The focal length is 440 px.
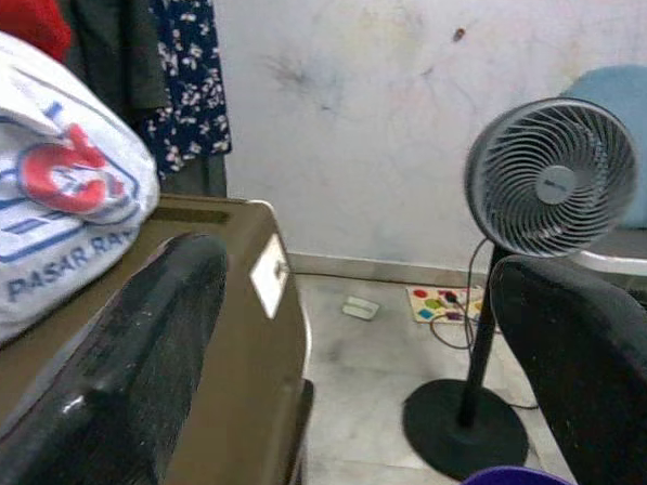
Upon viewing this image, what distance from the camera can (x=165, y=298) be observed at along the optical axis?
0.07 m

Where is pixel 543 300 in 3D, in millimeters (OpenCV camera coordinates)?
(41, 11, 82)

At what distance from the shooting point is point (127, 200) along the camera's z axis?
1.178ft

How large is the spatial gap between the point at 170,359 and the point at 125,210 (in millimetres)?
322

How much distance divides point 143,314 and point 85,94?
407 millimetres

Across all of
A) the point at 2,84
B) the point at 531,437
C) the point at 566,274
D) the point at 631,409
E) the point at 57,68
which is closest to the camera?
the point at 631,409

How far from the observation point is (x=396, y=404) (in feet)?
3.63

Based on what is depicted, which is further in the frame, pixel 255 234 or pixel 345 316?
pixel 345 316

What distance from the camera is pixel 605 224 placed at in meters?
0.70

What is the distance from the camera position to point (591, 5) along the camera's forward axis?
1158 mm

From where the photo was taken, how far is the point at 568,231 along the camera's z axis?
2.335 ft

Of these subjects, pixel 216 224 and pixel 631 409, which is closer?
pixel 631 409

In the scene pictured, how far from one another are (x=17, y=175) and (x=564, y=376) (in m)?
0.34

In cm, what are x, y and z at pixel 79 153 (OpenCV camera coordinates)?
(-17.9, -6.6, 32.6)

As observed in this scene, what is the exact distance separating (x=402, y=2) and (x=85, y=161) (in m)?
1.15

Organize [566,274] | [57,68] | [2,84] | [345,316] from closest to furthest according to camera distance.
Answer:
[566,274] < [2,84] < [57,68] < [345,316]

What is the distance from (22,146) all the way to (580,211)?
2.417 feet

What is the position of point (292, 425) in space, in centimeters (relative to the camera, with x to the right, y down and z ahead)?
(-3.2, 18.6, 44.9)

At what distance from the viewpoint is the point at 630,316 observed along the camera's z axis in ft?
0.22

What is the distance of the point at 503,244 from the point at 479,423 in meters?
0.54

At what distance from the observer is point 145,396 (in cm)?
6.2

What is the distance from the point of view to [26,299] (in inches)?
11.43

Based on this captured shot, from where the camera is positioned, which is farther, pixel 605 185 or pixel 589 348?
pixel 605 185
